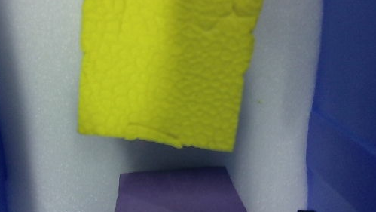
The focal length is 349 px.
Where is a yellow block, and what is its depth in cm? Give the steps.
Position in the image: (170, 64)
Endpoints: (80, 44), (248, 67)
Span in pixels = √((248 − 80)² + (67 − 44)²) = 170 px
Actual span ≈ 5.6 cm
Distance from the camera = focal length × actual span ÷ span in pixels = 349 × 5.6 ÷ 170 = 11.5 cm
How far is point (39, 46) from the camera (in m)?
0.173
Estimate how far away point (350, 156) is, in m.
0.157
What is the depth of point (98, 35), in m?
0.114
